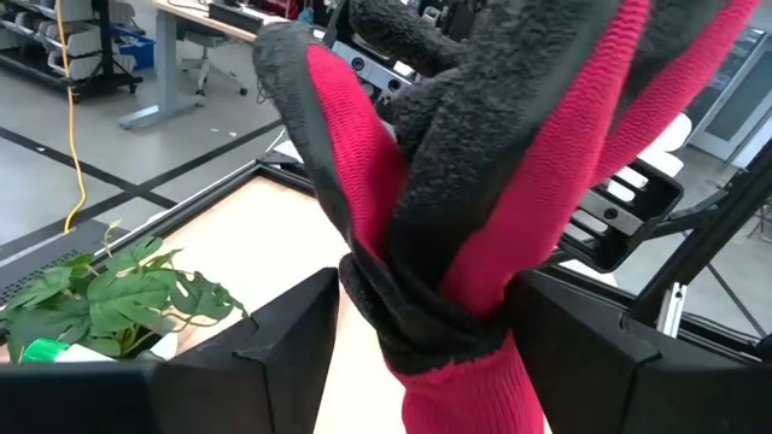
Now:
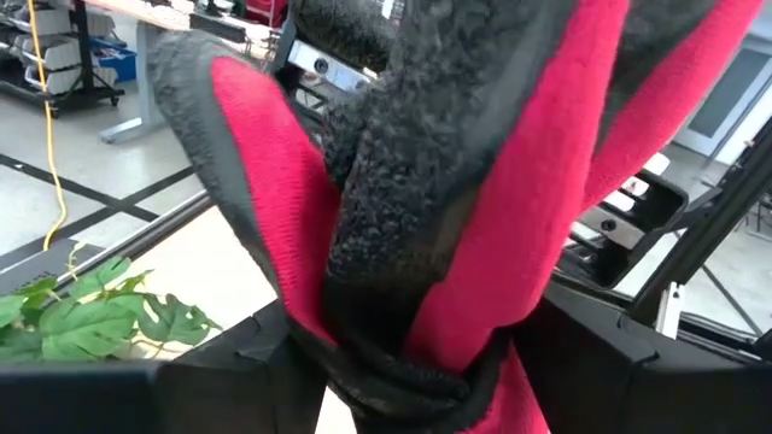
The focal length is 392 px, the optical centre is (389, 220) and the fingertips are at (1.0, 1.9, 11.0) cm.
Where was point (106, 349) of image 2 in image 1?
[145, 317]
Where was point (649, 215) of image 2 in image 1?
[648, 205]
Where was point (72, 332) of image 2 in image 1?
[115, 300]
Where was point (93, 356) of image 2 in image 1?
[133, 323]
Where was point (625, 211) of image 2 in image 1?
[626, 202]
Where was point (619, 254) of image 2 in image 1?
[619, 241]
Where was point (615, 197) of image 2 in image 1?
[618, 188]
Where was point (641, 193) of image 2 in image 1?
[641, 185]
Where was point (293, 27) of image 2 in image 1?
[335, 29]
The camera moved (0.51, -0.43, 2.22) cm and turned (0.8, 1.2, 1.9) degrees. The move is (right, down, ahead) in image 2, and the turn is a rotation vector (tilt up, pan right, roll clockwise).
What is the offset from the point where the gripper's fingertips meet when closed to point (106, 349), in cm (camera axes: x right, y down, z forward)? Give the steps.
Match in image 1: (145, 317)
Lens distortion: small
Corrected for the turn = (145, 317) rotated by (-0.8, -1.2, -1.9) degrees = (136, 332)
Parallax in x = 136 - 106 = 30 px
Pixels from centre = 136 - 389 = -253 px
Depth = (focal length · move right - pixels from centre · move ahead) / parallax = (392 · 0.51 - (-253) · 2.22) / 30 = (199.92 - (-561.66)) / 30 = 761.58 / 30 = 25.4 cm
Right of the camera ≈ -18.6 cm
Down from the camera ≈ 8.5 cm
From the fingertips = (right, down, depth) - fingertips = (-18.6, 8.5, 25.4) - (1.0, 1.9, 11.0) = (-19.6, 6.6, 14.4) cm
If I closed now, would that point be between the fingertips? no
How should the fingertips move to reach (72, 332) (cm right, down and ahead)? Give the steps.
Match in image 1: (115, 300)
Lens distortion: small
Corrected for the turn = (115, 300) rotated by (-0.8, -1.2, -1.9) degrees = (105, 316)
Parallax in x = 105 - 72 = 33 px
Pixels from centre = 105 - 389 = -284 px
Depth = (focal length · move right - pixels from centre · move ahead) / parallax = (392 · 0.51 - (-284) · 2.22) / 33 = (199.92 - (-630.48)) / 33 = 830.4 / 33 = 25.2 cm
Right of the camera ≈ -20.6 cm
Down from the camera ≈ 7.3 cm
From the fingertips = (right, down, depth) - fingertips = (-20.6, 7.3, 25.2) - (1.0, 1.9, 11.0) = (-21.6, 5.4, 14.2) cm
If I closed now, would that point be between the fingertips? no
